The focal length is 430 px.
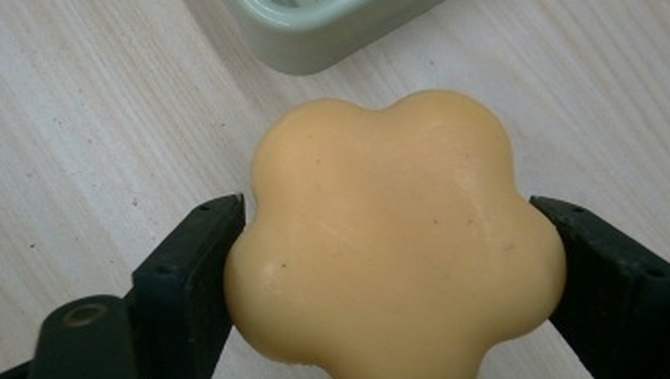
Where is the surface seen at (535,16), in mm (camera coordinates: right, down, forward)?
(79, -68, 165)

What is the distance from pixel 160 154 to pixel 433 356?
0.413ft

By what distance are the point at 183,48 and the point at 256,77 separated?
0.029 meters

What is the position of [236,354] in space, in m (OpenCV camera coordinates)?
(-0.035, 0.059, 0.151)

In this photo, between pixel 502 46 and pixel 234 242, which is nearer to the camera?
pixel 234 242

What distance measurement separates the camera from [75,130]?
0.157 m

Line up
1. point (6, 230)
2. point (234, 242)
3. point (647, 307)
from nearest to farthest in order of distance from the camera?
point (647, 307) < point (234, 242) < point (6, 230)

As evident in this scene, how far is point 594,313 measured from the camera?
0.073 meters

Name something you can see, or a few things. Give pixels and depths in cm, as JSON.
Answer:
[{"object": "soap", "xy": [393, 256], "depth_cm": 7.1}]

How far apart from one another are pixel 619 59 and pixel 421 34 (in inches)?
3.13

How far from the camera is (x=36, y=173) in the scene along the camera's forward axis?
155 mm

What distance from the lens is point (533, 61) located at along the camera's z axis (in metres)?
0.164

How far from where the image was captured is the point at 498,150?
78 millimetres

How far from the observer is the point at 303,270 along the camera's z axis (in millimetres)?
71

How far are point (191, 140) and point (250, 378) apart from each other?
0.088m

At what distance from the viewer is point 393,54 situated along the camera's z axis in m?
0.162

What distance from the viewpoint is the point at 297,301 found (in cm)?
6.9
